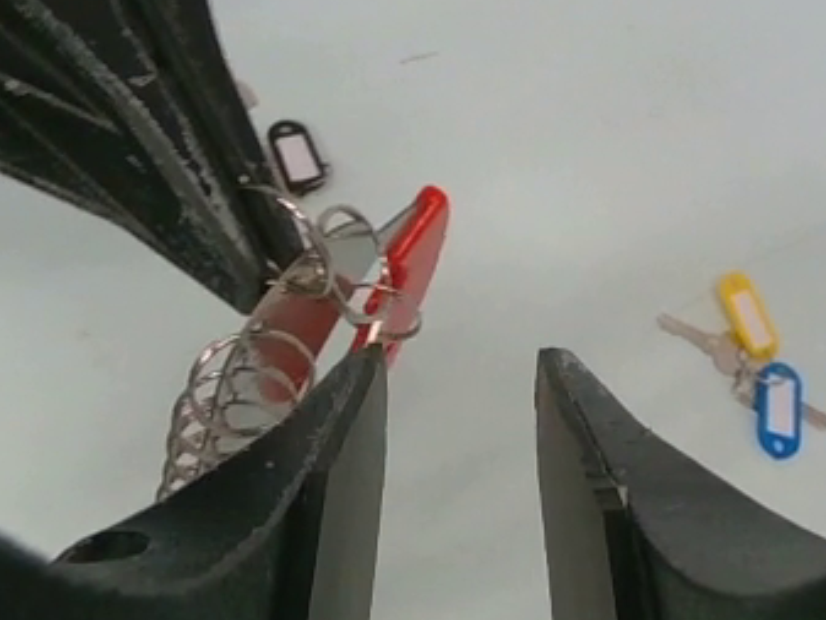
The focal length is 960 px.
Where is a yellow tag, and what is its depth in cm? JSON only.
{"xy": [741, 305], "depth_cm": 49.4}
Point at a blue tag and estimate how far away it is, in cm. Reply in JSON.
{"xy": [780, 390], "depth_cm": 47.1}
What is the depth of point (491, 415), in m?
0.441
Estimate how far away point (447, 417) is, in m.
0.436
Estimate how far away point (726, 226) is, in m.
0.532
